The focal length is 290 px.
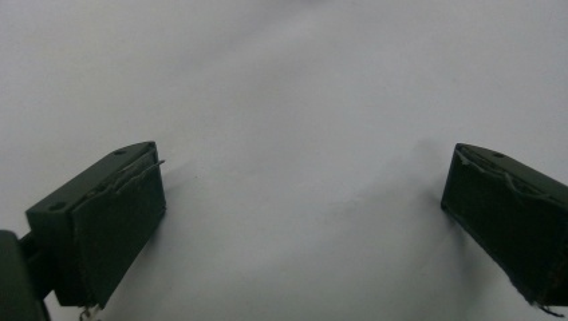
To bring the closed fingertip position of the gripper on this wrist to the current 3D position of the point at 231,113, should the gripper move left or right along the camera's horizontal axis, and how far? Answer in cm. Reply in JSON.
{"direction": "left", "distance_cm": 3.0}

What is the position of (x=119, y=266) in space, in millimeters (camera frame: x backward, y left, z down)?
(-68, 39, 25)

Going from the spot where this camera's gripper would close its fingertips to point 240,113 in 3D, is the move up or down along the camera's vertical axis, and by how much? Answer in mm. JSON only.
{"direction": "up", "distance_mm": 24}

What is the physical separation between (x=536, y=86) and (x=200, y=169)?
0.459 ft

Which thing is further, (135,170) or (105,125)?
(105,125)

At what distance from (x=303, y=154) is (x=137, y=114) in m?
0.064

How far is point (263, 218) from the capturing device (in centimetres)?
9.4

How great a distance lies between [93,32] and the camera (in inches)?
4.88

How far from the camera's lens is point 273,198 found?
3.82 inches

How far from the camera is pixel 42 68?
116 mm

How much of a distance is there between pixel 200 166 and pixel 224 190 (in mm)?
12

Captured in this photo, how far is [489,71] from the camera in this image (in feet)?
0.401

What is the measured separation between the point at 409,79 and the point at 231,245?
9.5cm

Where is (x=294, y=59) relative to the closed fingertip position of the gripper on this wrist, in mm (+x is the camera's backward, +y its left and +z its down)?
(-9, 6, -49)

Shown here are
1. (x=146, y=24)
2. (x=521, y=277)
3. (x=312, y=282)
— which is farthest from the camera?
(x=146, y=24)

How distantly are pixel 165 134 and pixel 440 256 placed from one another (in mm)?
102

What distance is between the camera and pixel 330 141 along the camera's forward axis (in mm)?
106

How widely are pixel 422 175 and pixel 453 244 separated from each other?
0.024 meters

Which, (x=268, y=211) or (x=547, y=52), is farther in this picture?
(x=547, y=52)

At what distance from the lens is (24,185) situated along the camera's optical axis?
96mm

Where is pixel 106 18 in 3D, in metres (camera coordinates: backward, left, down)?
(-0.128, 0.078, -0.063)

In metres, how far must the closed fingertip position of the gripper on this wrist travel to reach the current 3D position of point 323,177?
0.012

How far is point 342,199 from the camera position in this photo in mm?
97

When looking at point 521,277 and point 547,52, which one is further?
point 547,52

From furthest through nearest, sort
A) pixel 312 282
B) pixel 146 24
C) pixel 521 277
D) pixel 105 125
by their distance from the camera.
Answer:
1. pixel 146 24
2. pixel 105 125
3. pixel 312 282
4. pixel 521 277

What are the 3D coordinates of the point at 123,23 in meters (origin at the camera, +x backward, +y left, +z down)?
(-0.127, 0.070, -0.060)

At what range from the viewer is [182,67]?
0.387 feet
